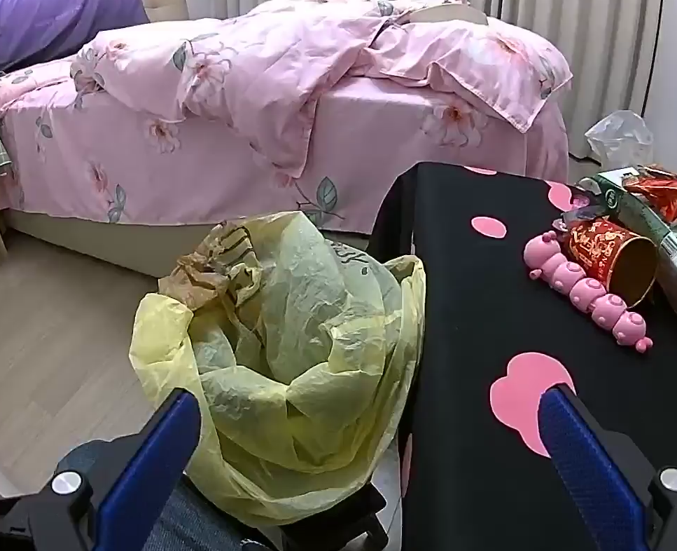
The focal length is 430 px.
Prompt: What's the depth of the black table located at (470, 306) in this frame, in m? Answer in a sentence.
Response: Its depth is about 0.328 m.

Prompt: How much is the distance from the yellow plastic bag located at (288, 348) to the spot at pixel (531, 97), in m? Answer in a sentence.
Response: It's about 0.515 m.

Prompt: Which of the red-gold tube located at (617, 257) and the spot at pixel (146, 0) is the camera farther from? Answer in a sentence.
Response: The spot at pixel (146, 0) is more distant.

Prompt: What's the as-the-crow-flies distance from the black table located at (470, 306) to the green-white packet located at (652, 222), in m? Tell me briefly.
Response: Looks like 0.192 m.

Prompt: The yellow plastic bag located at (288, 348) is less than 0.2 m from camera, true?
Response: no

